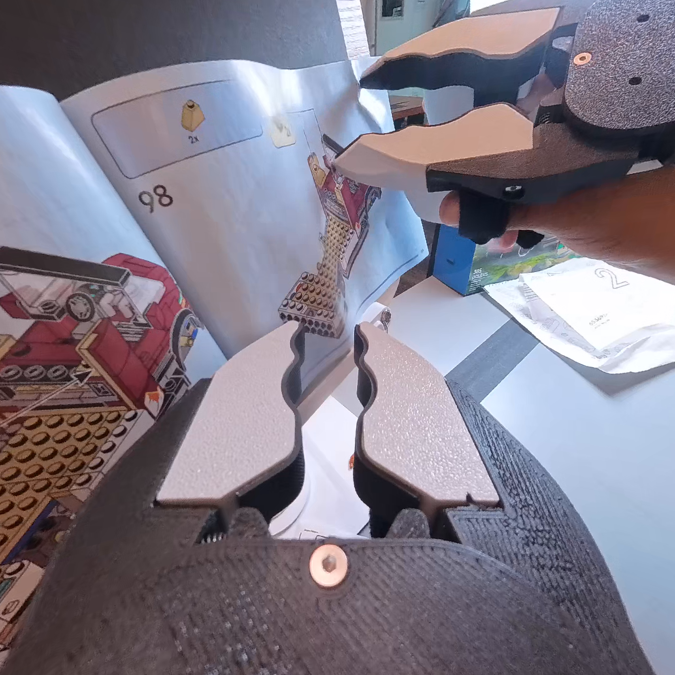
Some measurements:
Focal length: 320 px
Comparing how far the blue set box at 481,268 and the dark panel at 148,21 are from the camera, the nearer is the dark panel.
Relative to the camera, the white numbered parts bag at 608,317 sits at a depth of 385 mm.
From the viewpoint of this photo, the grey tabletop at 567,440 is 307 mm away.
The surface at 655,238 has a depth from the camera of 147 mm.
